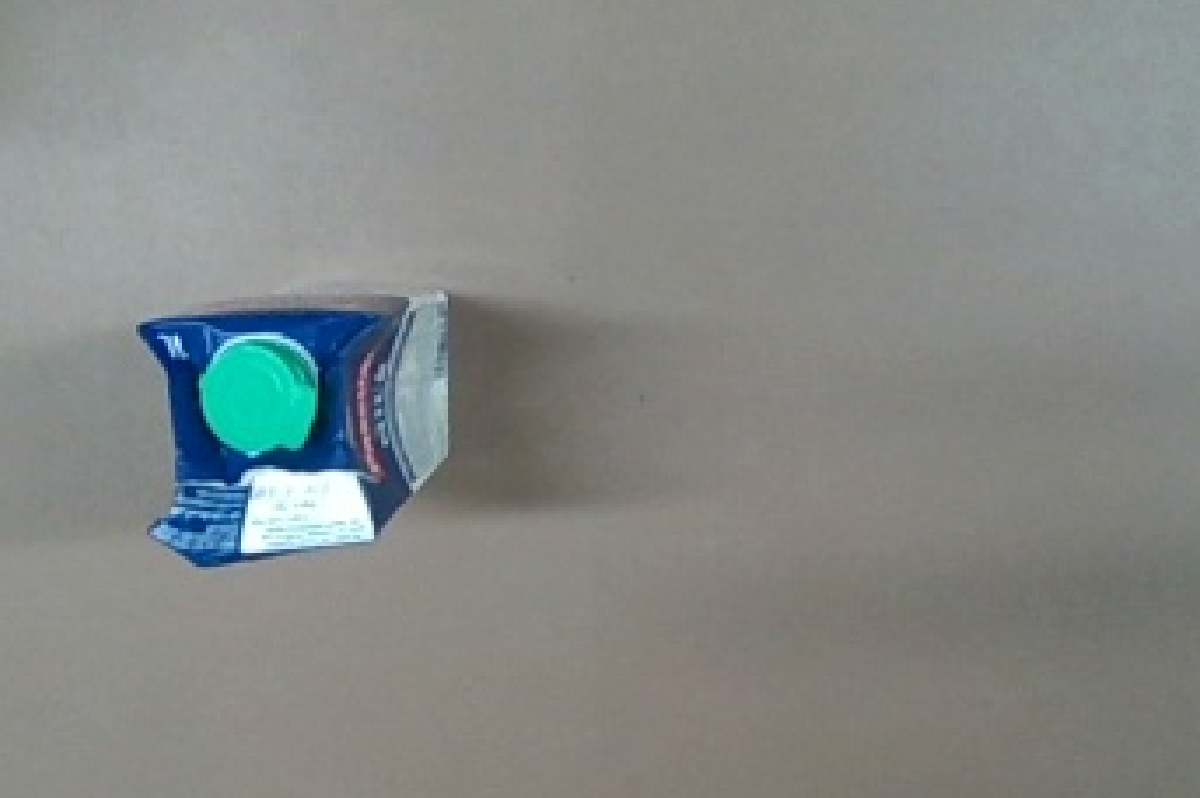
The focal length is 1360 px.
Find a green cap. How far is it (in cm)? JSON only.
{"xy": [260, 383], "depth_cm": 37.9}
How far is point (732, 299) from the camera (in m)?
0.57
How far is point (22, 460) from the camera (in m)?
0.59
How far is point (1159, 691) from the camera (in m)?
0.60
